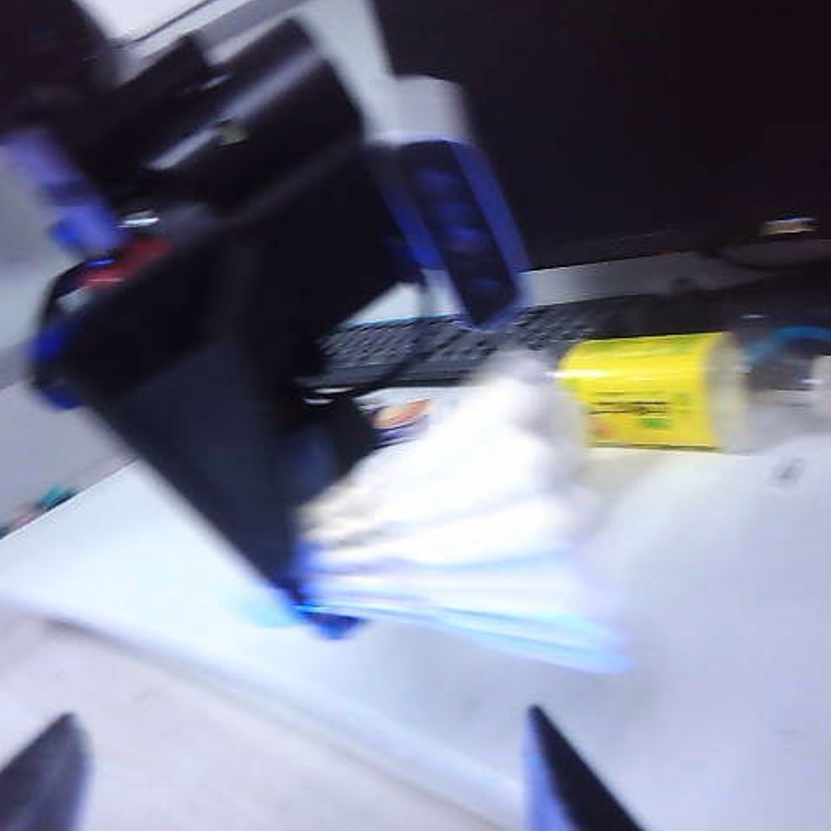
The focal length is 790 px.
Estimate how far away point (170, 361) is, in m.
0.198
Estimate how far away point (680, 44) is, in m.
0.454
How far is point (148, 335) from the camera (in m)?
0.198
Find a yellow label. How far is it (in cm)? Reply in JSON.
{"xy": [642, 389], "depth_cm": 44.0}
